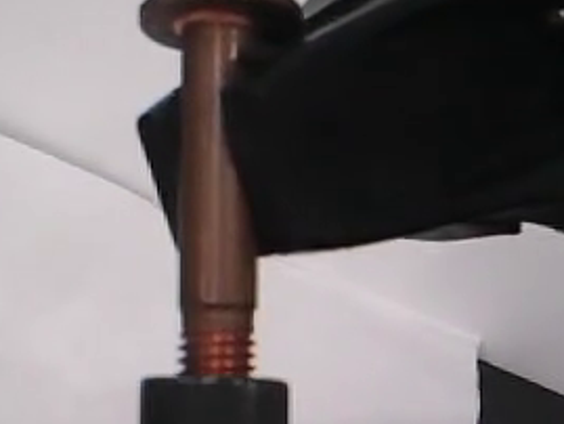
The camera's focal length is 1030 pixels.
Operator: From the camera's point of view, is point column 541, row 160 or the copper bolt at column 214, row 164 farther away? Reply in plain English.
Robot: Point column 541, row 160 is farther.
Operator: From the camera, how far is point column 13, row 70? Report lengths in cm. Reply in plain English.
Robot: It's about 76.4 cm away.
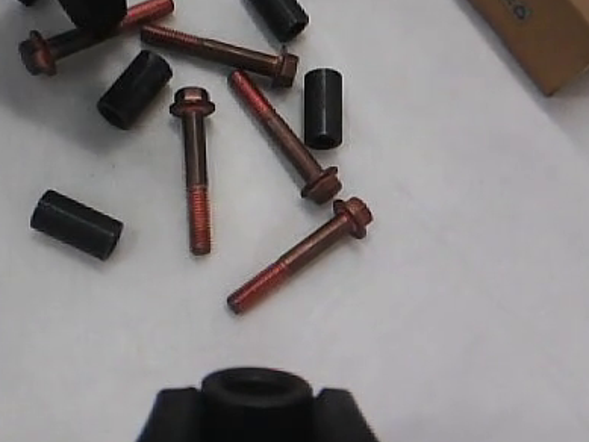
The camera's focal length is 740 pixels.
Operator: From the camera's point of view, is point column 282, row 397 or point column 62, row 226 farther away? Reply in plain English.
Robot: Point column 62, row 226 is farther.
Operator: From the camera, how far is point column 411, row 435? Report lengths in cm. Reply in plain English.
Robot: It's about 31.9 cm away.
